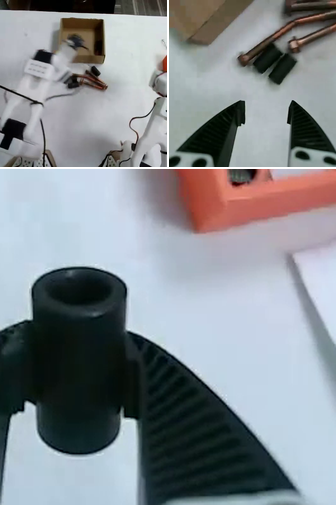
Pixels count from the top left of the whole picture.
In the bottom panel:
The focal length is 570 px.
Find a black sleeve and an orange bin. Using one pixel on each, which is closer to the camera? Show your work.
Black sleeve: pixel (79, 383), depth ≈ 12.3 cm
Orange bin: pixel (313, 187), depth ≈ 23.0 cm
Compare the depths: 12.3 < 23.0
Closer to the camera: black sleeve
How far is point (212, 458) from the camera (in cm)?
9.1
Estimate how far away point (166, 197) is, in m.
0.276
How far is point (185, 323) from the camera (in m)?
0.262
